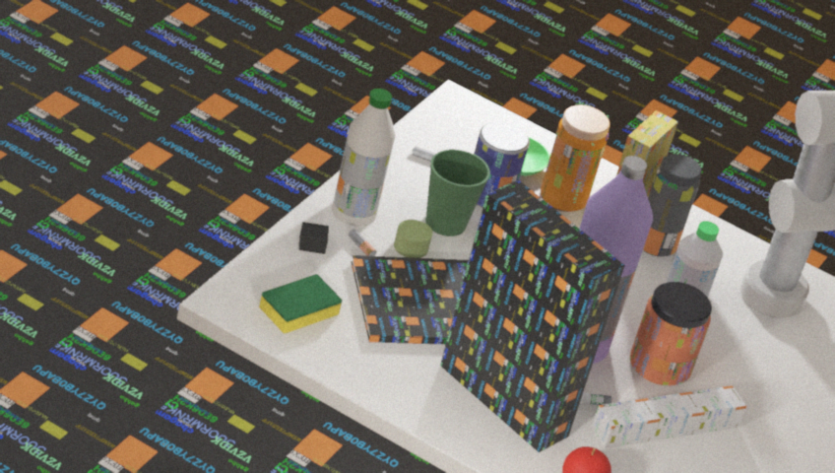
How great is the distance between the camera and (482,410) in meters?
3.058

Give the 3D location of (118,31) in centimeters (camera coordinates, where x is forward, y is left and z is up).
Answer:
(483.2, 61.5, 42.2)

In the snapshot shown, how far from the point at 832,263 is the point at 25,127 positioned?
161.6cm

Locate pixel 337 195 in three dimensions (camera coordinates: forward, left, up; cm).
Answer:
(329.4, 11.3, 5.7)

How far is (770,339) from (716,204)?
4.932ft

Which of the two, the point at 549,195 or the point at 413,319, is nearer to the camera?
the point at 413,319

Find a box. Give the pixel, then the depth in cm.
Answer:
(530, 314), 294.1 cm

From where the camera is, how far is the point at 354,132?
3222mm

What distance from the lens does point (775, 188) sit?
3261 mm

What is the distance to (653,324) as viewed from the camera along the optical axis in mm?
3116

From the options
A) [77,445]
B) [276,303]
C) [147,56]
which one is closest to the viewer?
[276,303]

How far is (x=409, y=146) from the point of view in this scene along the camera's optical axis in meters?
3.475

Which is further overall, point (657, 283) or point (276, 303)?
point (657, 283)

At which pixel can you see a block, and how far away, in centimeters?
(313, 237), 322.2 centimeters

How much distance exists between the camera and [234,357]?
4133 mm

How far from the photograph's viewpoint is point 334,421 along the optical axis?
13.309 ft

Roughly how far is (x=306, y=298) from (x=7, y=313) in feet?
3.737

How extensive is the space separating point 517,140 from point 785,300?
44.0 centimetres

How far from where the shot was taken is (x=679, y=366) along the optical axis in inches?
123.64
